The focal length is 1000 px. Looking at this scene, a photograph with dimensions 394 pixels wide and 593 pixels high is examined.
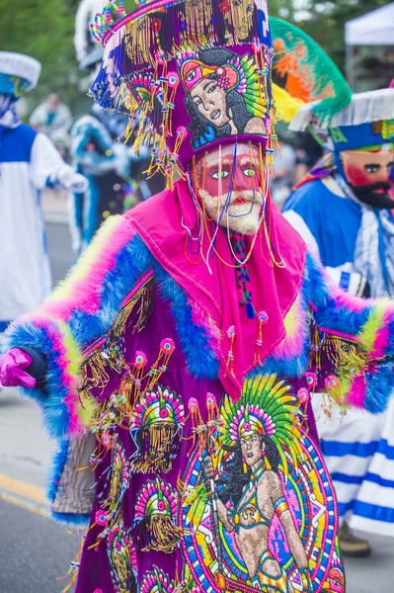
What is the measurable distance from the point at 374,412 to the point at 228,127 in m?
1.04

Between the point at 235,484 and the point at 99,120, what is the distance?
525 cm

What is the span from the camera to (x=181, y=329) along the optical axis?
9.14 ft

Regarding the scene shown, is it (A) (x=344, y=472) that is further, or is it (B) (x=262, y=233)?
(A) (x=344, y=472)

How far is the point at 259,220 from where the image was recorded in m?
2.86

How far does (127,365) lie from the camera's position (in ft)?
9.32

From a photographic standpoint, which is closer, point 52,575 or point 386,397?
point 386,397

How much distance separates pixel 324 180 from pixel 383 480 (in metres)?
1.34

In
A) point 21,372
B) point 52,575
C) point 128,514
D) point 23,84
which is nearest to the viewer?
point 21,372

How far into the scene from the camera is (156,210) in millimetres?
2826

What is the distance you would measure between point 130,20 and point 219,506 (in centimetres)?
136

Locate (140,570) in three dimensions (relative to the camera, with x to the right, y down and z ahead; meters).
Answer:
(-0.16, 0.78, 2.83)

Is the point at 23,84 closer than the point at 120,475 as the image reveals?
No

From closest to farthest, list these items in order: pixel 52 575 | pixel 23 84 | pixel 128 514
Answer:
pixel 128 514 < pixel 52 575 < pixel 23 84

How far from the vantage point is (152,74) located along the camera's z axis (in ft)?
9.22

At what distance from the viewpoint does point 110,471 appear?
9.73ft

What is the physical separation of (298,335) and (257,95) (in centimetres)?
71

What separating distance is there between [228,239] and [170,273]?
0.19 meters

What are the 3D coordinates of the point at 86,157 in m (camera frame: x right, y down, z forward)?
(-0.85, -1.07, 7.68)

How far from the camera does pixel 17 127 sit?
6254mm

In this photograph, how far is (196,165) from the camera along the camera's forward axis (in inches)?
112

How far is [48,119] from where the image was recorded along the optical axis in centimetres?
1972

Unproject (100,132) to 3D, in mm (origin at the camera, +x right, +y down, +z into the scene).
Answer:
(-736, -1244, 7609)
